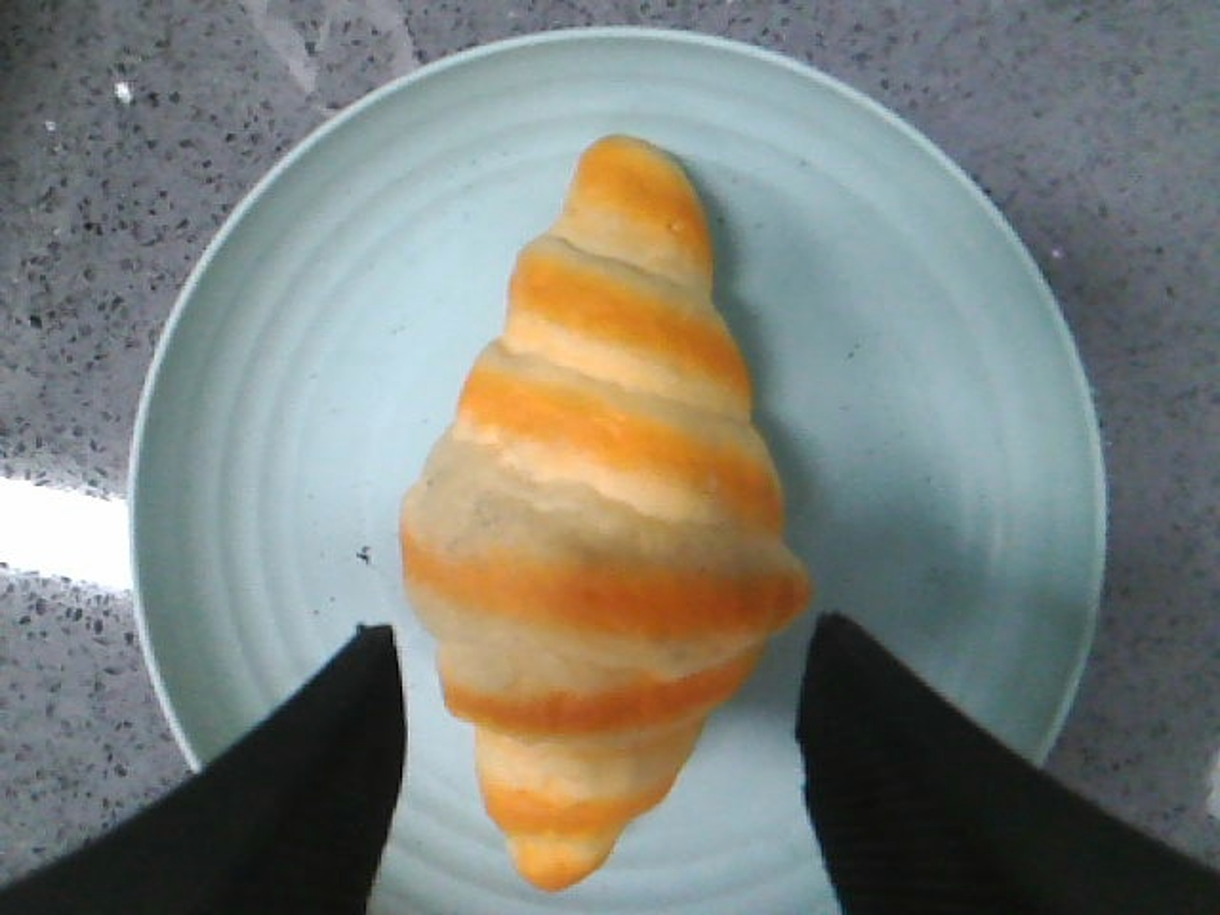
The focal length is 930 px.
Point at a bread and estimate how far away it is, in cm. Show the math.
Pixel: (603, 576)
Opposite edges: (404, 564), (771, 459)
Size in pixels = √((771 − 404)² + (564 − 459)²) = 382 px
Real size ≈ 7.4 cm
Depth = focal length × real size / size in pixels = 930 × 7.4 / 382 = 18.0 cm
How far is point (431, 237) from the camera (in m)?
0.21
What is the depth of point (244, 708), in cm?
20.1
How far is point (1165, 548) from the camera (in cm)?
22.5
